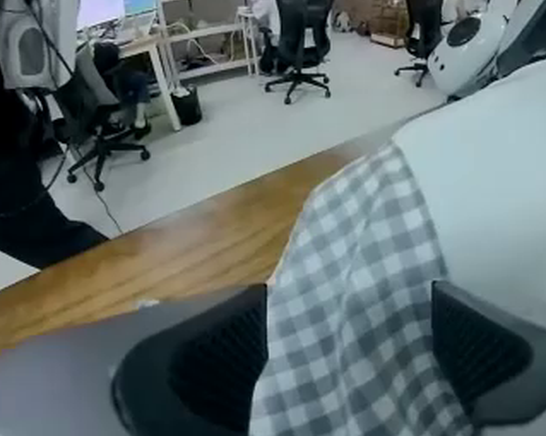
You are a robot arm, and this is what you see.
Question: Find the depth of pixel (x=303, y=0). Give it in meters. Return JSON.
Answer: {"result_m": 1.45}

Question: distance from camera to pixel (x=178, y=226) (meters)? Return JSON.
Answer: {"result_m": 0.32}

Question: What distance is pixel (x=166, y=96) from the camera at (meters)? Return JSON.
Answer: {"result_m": 1.74}

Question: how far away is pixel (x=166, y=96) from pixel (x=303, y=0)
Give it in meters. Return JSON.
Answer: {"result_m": 1.19}

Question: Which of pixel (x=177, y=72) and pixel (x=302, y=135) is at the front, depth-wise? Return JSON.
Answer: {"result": "pixel (x=302, y=135)"}

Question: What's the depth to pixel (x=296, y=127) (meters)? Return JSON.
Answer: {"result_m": 1.72}

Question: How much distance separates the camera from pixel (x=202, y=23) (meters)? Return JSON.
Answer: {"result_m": 2.29}

